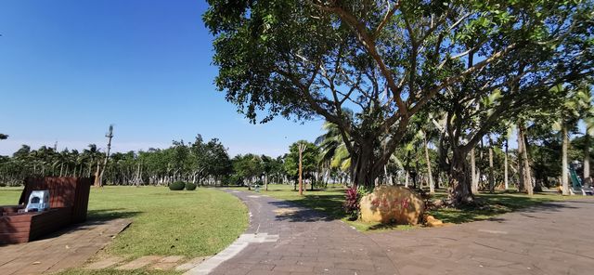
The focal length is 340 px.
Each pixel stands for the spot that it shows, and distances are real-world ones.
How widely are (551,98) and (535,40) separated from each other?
824cm

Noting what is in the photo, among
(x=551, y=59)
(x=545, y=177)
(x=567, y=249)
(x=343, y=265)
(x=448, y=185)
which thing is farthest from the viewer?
(x=545, y=177)

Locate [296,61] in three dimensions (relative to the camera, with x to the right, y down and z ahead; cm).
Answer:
(-2, -367, 1633)

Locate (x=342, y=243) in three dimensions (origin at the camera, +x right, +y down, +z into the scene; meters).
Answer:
(1.16, 2.68, 8.47)

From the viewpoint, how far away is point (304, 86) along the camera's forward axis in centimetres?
1551

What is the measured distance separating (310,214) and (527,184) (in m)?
28.8

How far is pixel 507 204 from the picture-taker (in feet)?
63.8

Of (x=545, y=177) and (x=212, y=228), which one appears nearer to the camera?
(x=212, y=228)

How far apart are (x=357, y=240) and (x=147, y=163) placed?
258ft

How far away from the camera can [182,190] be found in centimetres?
4222

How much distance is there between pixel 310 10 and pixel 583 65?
13140mm

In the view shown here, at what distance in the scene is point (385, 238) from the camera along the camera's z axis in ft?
30.4

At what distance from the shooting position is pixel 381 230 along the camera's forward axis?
10.5m

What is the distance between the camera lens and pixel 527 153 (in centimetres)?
3884

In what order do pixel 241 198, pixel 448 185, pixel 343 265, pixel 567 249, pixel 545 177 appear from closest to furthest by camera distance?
pixel 343 265 < pixel 567 249 < pixel 448 185 < pixel 241 198 < pixel 545 177

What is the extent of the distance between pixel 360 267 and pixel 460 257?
235 cm

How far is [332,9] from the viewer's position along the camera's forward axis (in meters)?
8.92

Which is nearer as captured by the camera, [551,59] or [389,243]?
[389,243]

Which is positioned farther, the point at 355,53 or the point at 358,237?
the point at 355,53

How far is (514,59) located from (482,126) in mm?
3951

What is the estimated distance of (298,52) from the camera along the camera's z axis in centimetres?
1588

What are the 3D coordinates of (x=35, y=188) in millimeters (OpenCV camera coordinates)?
(-8680, 1681, 11172)

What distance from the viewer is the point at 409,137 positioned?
37.2 meters
